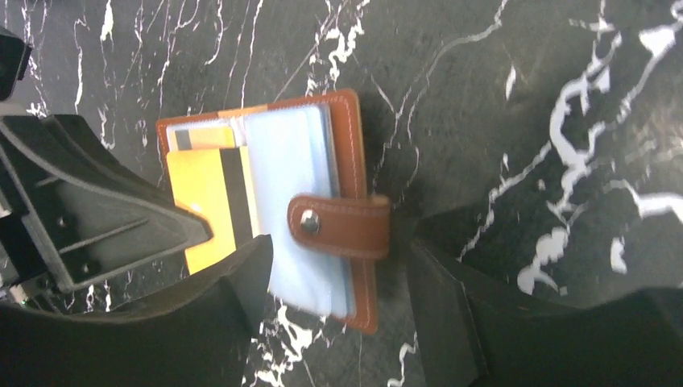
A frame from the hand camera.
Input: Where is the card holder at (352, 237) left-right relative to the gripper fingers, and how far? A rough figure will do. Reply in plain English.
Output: To be in line with the card holder at (352, 237), the fingertips should slide 1 cm to the right.
